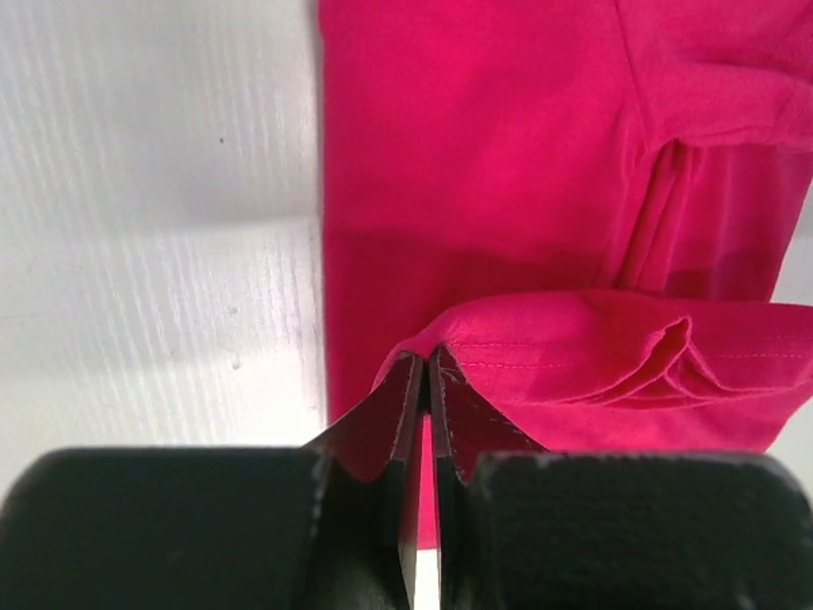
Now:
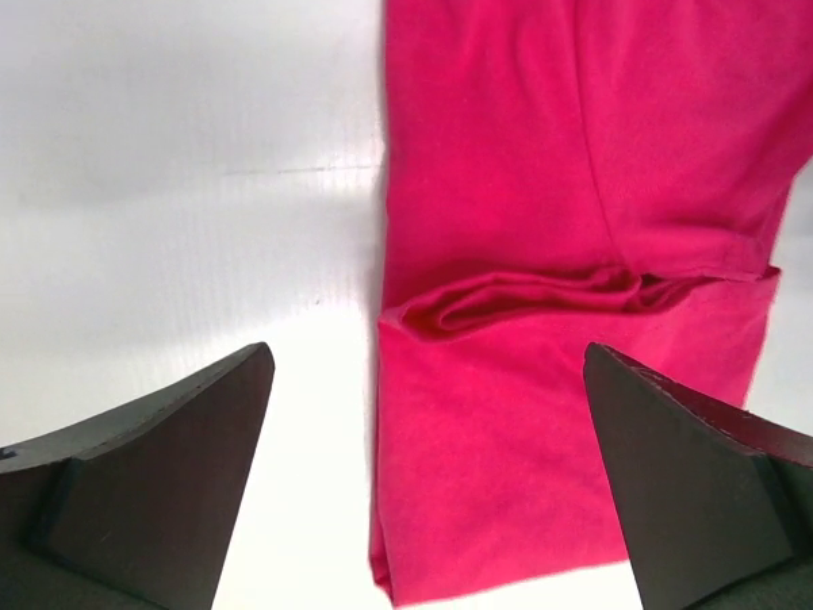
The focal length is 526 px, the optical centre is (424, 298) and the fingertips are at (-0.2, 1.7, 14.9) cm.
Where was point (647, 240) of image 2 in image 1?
[681, 84]
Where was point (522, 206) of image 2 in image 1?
[515, 33]
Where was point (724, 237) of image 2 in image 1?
[780, 84]
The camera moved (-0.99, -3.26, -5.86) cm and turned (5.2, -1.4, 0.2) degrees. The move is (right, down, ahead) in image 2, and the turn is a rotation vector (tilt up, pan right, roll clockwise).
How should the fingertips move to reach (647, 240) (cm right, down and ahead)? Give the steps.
Match in image 1: (681, 84)
Lens distortion: small
With the camera's turn undone = (681, 84) rotated by (-5.2, 1.4, -0.2) degrees = (688, 135)
Shift in y = 135 - 240 = -105 px
Pixels from centre = 135 - 298 = -163 px
Depth = (focal length × move down - pixels from centre × move ahead) / shift = (526 × (-3.26) - (-163) × (-5.86)) / (-105) = (-1714.76 - 955.18) / (-105) = -2669.94 / (-105) = 25.4 cm
Right of the camera ≈ 10.9 cm
Down from the camera ≈ -2.9 cm
From the fingertips = (right, down, depth) - fingertips = (10.9, -2.9, 25.4) - (-0.2, 1.7, 14.9) = (11.1, -4.6, 10.5) cm
Between the fingers? no
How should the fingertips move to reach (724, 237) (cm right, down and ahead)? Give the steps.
Match in image 1: (780, 84)
Lens distortion: small
With the camera's turn undone = (780, 84) rotated by (-5.2, 1.4, -0.2) degrees = (786, 134)
Shift in y = 134 - 237 = -103 px
Pixels from centre = 134 - 298 = -164 px
Depth = (focal length × move down - pixels from centre × move ahead) / shift = (526 × (-3.26) - (-164) × (-5.86)) / (-103) = (-1714.76 - 961.04) / (-103) = -2675.8 / (-103) = 26.0 cm
Right of the camera ≈ 15.2 cm
Down from the camera ≈ -3.1 cm
From the fingertips = (right, down, depth) - fingertips = (15.2, -3.1, 26.0) - (-0.2, 1.7, 14.9) = (15.4, -4.8, 11.1) cm
Between the fingers? no
